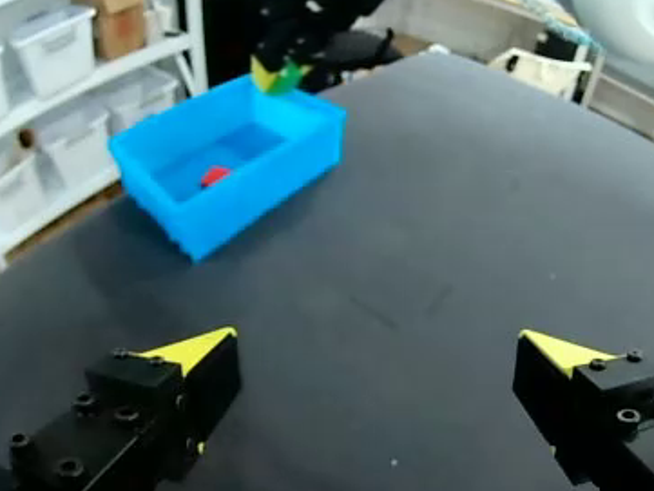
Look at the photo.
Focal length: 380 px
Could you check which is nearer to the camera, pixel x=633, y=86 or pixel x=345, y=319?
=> pixel x=345, y=319
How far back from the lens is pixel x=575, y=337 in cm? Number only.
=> 29.5
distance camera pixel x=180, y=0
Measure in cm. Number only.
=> 144.4
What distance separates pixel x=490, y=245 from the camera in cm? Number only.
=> 37.7
